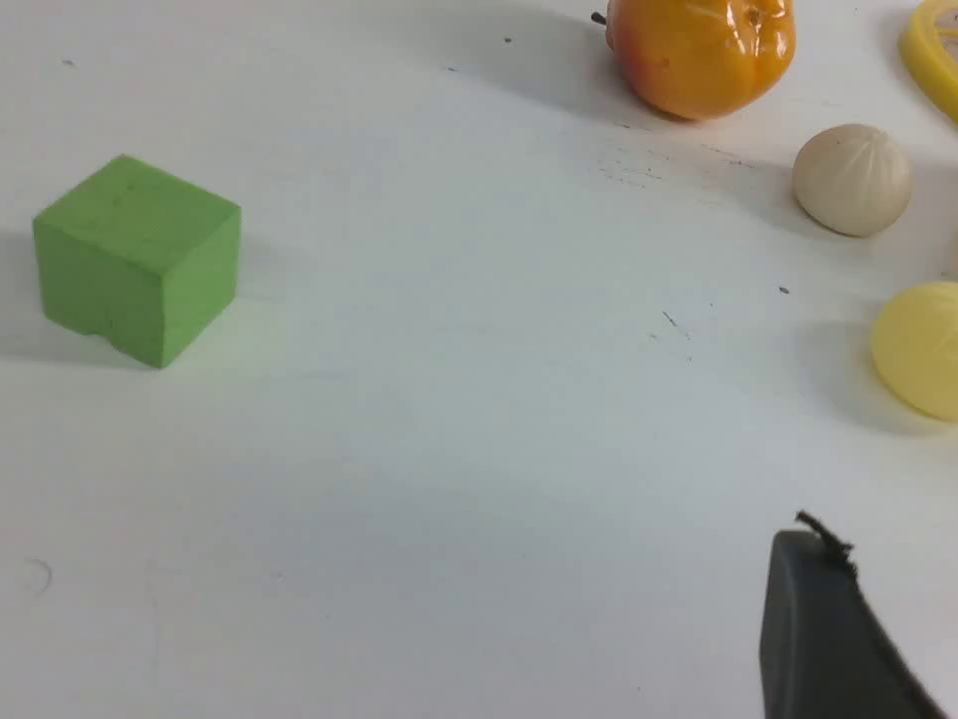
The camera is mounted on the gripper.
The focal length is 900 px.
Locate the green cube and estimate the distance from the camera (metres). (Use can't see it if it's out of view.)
140,258, 0.217 m
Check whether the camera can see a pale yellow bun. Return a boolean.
True
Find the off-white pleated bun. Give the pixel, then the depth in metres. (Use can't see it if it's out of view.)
853,181, 0.378 m
